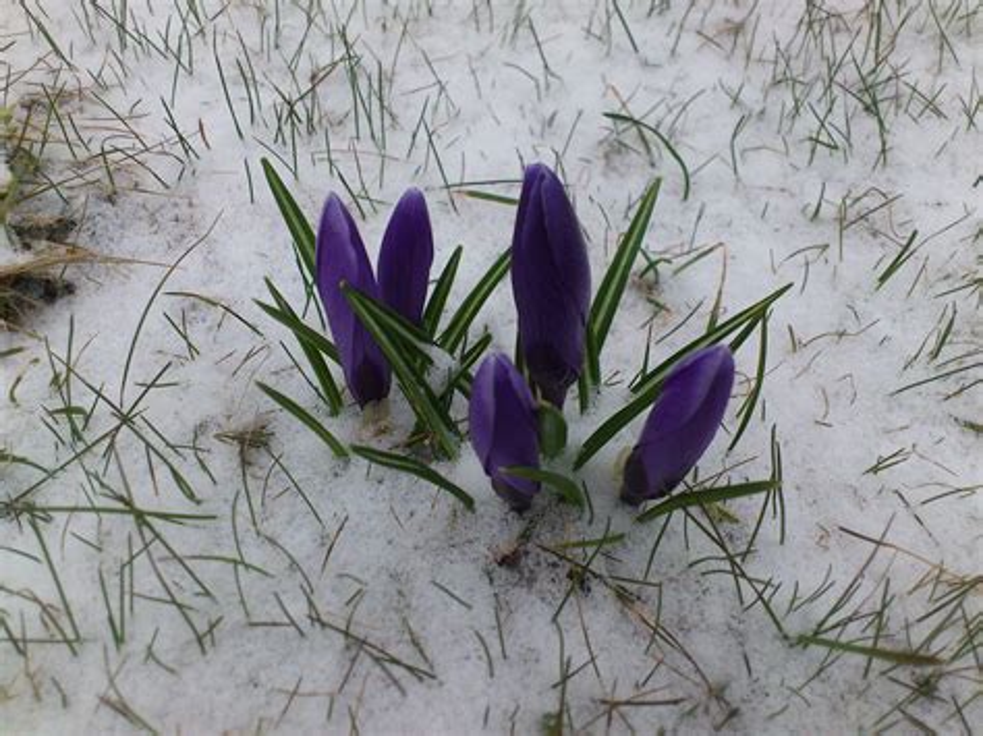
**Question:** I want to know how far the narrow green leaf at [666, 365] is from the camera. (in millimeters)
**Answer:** around 299 mm

